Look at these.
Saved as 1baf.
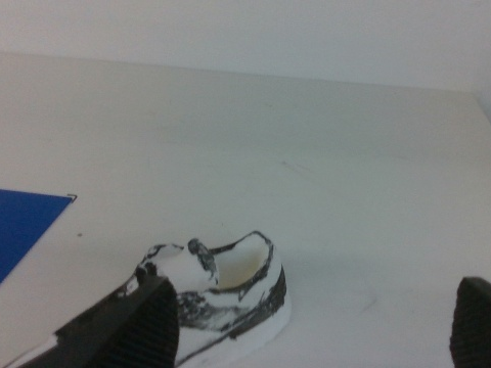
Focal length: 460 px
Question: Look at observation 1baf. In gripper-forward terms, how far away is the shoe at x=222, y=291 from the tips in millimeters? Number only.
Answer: 95

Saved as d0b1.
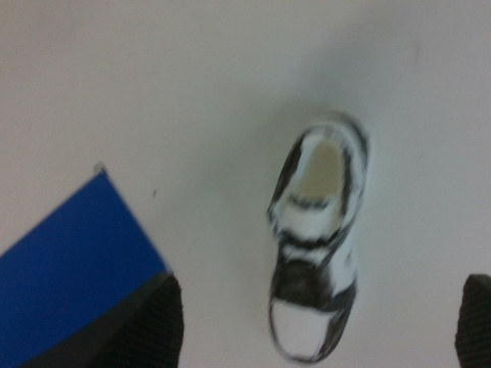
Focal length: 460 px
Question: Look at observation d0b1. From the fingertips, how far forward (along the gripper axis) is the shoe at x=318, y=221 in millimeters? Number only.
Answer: 119

